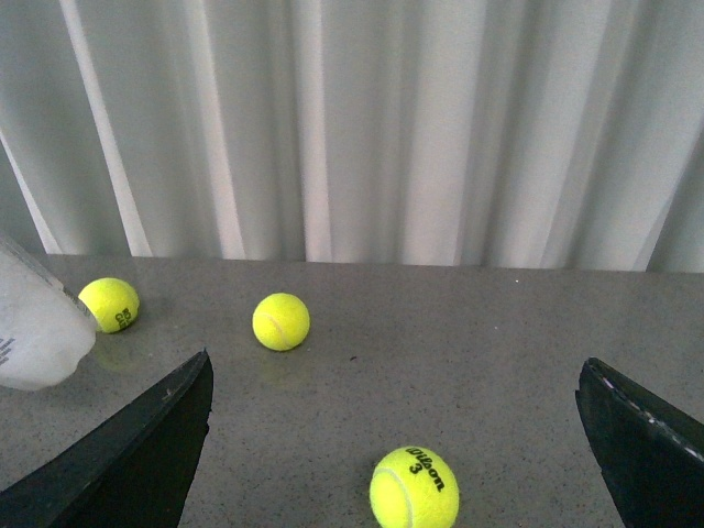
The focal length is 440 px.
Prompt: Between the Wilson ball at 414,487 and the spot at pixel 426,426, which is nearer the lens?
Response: The Wilson ball at 414,487

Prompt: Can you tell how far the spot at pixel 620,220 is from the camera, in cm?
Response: Approximately 69.1 cm

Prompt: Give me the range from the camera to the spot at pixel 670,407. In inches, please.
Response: Approximately 3.2 in

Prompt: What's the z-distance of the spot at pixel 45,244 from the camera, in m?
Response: Approximately 0.745 m

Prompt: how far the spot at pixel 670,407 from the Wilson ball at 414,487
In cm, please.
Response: Approximately 27.1 cm

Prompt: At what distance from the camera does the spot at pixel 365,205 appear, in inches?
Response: Approximately 27.6 in

